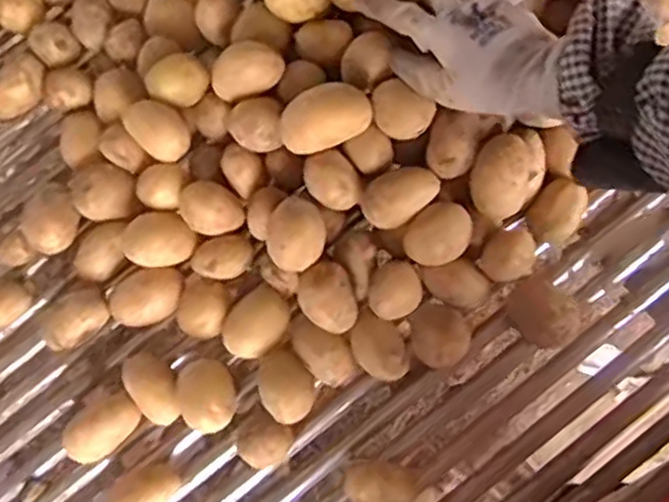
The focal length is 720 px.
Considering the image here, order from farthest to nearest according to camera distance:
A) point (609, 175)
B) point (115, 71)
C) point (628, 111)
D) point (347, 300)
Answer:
point (115, 71), point (347, 300), point (609, 175), point (628, 111)

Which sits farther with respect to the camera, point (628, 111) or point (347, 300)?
point (347, 300)

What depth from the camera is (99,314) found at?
2.099 feet

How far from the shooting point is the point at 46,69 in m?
0.672

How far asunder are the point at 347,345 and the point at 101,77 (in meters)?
0.328

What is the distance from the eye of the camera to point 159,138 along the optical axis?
61.7 centimetres

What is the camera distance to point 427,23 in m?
0.537

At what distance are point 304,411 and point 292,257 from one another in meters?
0.130

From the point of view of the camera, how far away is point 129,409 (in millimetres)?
622

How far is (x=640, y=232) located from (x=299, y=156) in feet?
0.980

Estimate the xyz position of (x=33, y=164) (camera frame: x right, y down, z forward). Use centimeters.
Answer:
(-28.9, -8.3, 69.8)

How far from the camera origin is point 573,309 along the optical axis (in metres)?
0.580

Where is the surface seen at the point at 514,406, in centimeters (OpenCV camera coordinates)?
(15.5, 13.4, 62.0)

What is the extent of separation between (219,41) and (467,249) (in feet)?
0.947

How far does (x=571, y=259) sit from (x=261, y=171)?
0.284m

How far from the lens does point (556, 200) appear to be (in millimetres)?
618

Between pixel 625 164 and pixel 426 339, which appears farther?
pixel 426 339

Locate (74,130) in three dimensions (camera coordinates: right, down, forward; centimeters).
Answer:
(-23.8, -11.1, 66.5)

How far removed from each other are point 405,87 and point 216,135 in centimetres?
18.1

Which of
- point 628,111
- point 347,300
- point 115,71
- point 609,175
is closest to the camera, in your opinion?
point 628,111

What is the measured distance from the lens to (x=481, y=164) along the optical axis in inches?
22.46

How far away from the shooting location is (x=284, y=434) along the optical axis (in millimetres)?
607
